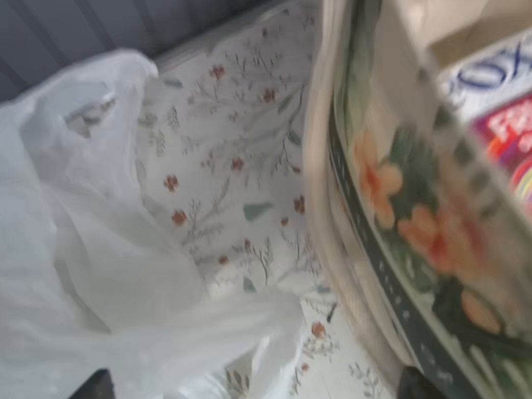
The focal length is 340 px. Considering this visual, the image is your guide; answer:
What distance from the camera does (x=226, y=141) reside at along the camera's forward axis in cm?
38.2

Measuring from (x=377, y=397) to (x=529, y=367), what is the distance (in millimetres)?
192

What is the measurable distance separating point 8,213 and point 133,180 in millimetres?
135

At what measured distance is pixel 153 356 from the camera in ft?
0.66

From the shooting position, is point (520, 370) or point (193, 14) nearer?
point (520, 370)

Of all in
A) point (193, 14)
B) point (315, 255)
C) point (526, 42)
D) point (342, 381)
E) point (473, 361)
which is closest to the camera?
point (473, 361)

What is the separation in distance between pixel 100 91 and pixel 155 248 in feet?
0.49

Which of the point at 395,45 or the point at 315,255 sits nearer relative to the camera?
the point at 395,45

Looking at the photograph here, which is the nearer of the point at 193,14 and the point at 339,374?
the point at 339,374

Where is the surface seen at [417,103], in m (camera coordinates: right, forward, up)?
(0.043, 0.099, 0.026)

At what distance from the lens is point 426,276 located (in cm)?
14.8

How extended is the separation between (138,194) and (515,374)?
0.34 metres

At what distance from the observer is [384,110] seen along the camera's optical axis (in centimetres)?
12.5

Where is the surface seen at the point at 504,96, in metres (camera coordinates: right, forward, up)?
(0.111, 0.163, 0.045)

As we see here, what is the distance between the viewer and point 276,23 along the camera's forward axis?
0.44 metres

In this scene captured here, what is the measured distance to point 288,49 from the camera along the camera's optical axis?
0.42 meters

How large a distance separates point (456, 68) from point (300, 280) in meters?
0.20

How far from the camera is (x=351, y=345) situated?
0.30 metres

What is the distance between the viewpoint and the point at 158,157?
38.3 centimetres

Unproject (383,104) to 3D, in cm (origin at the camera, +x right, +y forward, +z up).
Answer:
(4.2, 12.5, 3.2)

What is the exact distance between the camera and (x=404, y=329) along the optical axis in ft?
0.61

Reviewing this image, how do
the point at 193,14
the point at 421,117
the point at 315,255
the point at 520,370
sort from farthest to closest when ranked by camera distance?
1. the point at 193,14
2. the point at 315,255
3. the point at 520,370
4. the point at 421,117
